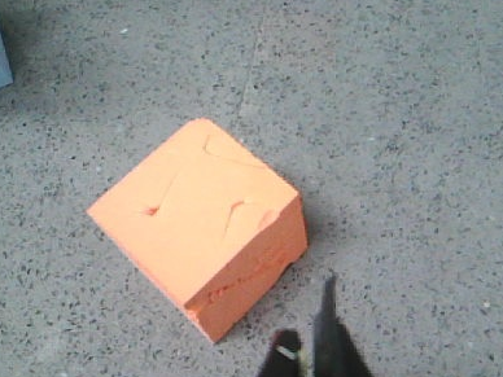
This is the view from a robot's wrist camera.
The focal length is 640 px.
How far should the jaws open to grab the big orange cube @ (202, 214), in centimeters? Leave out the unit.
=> 7.9
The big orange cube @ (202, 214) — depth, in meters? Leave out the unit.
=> 0.251
